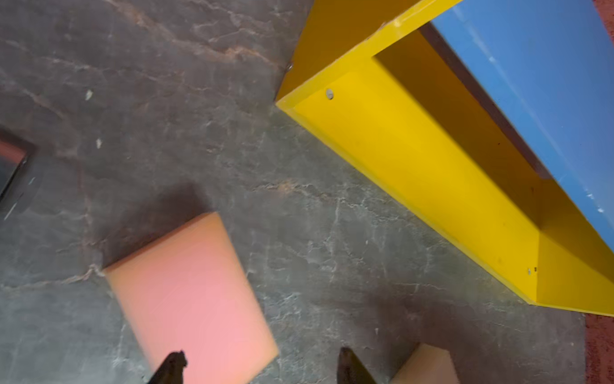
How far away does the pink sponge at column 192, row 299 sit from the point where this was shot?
17.4cm.
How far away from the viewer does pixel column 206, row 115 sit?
22.1cm.
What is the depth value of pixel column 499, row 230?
46.6cm.
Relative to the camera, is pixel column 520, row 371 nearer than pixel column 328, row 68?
Nope.
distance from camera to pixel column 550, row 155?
23.6cm.
